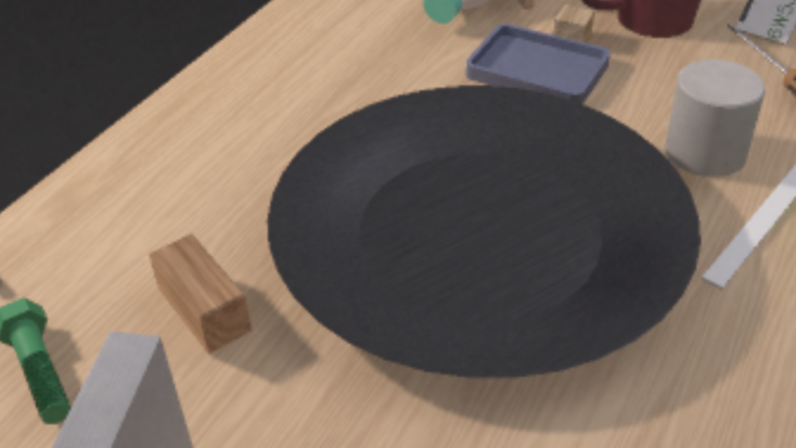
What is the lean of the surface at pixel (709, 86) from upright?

about 89°

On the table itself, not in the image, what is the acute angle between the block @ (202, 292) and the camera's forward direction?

about 35°

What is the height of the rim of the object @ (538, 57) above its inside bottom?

about 0.9 cm

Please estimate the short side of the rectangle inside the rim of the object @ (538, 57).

about 6.4 cm

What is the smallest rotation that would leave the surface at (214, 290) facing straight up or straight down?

about 0°

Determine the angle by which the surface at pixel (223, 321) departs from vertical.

about 1°

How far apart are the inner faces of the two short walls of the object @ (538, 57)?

about 8.9 cm

